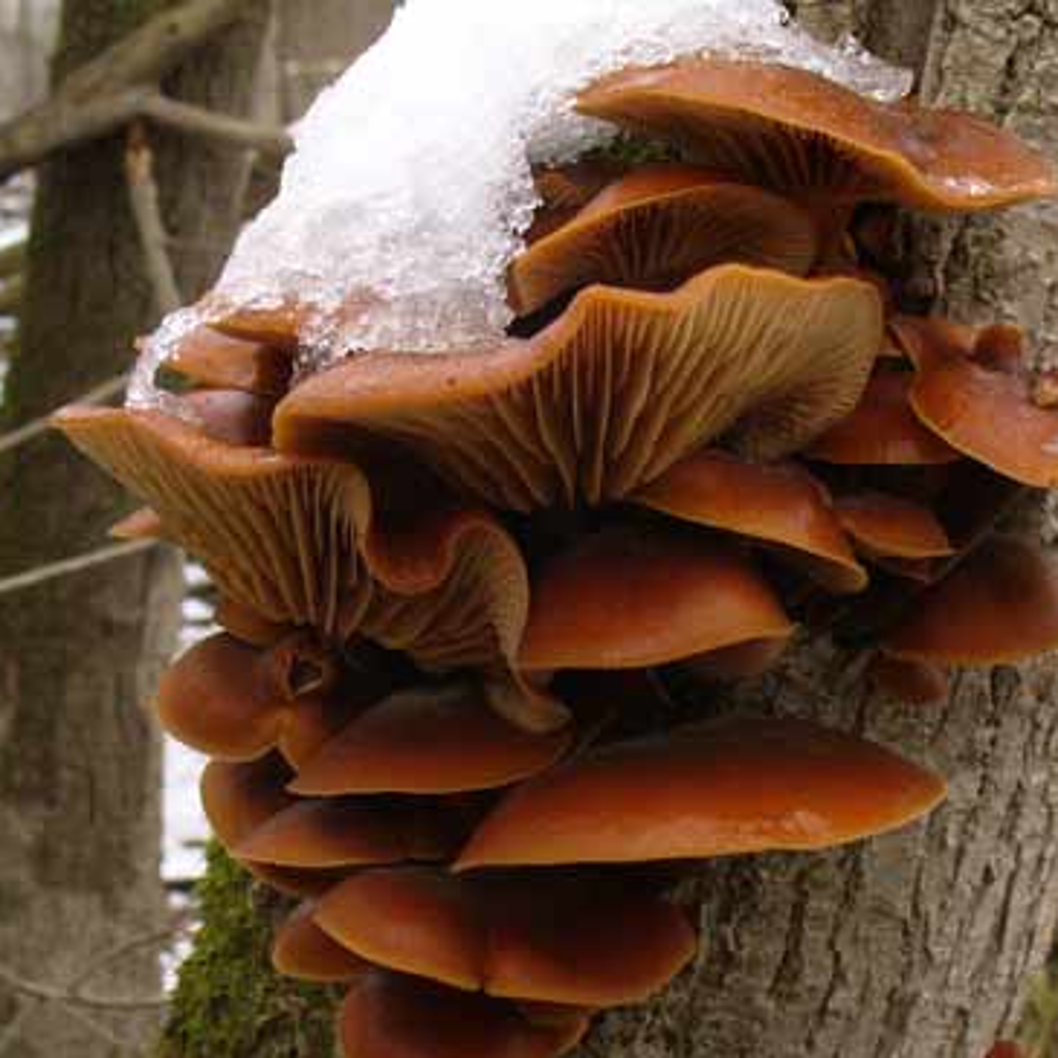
- How wide does the mushroom cluster near 610,563 measure?
(A) 0.13 m
(B) 0.06 m
(C) 0.19 m
(D) 0.08 m
- A
- What's your best estimate of how long the mushroom cap near 613,386 is?
(A) 0.07 m
(B) 0.01 m
(C) 0.04 m
(D) 0.02 m
- A
- Find the distance between the mushroom cap near 613,386 and the camera.
(A) 0.21 m
(B) 0.46 m
(C) 0.31 m
- A
